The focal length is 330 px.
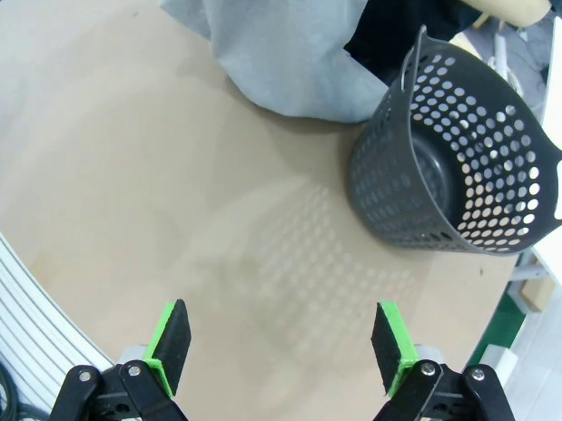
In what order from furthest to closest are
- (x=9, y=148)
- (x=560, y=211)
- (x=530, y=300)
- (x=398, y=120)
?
(x=530, y=300), (x=560, y=211), (x=9, y=148), (x=398, y=120)

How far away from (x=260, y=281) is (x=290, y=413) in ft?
0.62

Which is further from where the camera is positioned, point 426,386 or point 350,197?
point 350,197

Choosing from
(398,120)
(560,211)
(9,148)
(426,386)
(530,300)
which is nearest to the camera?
(426,386)

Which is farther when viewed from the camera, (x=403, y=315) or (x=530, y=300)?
(x=530, y=300)

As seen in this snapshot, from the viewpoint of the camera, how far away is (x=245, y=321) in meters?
0.41

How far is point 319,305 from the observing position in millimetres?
427

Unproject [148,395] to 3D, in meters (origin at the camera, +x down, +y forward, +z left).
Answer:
(0.053, 0.079, 0.039)

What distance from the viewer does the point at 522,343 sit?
1.16m

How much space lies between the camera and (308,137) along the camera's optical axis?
1.550 ft

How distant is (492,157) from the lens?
0.38 metres

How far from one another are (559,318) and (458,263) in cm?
122.1

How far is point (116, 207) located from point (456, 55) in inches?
18.19

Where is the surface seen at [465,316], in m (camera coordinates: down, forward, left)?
(0.174, 0.466, -0.306)

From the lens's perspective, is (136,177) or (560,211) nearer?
(136,177)

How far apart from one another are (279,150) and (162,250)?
21.1 cm

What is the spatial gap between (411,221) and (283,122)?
241mm

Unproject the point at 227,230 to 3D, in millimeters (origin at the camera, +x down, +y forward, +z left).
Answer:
(26, 424, 70)

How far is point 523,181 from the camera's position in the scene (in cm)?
34.8

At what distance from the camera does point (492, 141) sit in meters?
0.38

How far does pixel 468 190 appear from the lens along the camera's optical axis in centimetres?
44.5

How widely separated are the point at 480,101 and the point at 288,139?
10.77 inches

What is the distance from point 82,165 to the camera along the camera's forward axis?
1.320 ft
